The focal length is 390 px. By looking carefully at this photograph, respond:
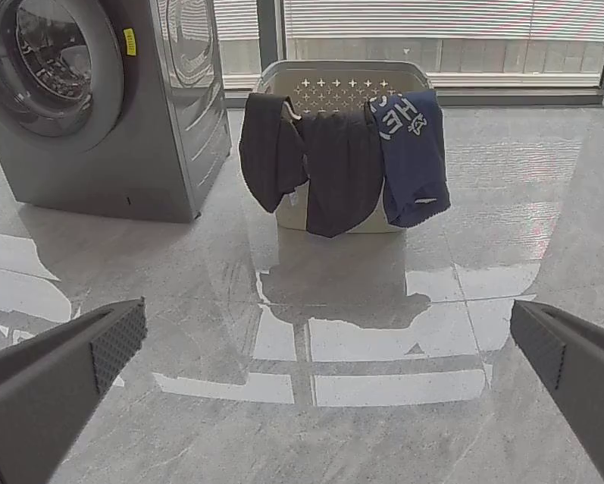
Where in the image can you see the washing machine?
(73,41)

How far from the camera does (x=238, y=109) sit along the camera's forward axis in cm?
150.3

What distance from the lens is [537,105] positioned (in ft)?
4.637

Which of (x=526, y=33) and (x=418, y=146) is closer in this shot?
(x=418, y=146)

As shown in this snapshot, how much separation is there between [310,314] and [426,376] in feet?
0.808

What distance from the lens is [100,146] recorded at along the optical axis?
85.5 cm

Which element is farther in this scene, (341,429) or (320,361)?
(320,361)

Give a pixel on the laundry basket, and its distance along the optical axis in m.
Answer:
(333, 95), 0.955 m

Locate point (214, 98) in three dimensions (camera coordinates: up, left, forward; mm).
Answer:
(388, 248, 1037)

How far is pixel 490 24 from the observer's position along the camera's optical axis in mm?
1281

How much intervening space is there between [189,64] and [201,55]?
88mm

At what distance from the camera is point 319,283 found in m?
0.862

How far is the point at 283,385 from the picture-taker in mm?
700

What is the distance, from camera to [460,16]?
1269 mm

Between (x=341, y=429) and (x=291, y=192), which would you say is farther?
(x=291, y=192)

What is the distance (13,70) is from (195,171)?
525 millimetres

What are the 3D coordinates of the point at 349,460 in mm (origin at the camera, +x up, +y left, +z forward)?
(-338, -68, 603)

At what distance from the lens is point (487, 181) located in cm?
107.4

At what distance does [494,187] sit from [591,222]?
283 millimetres
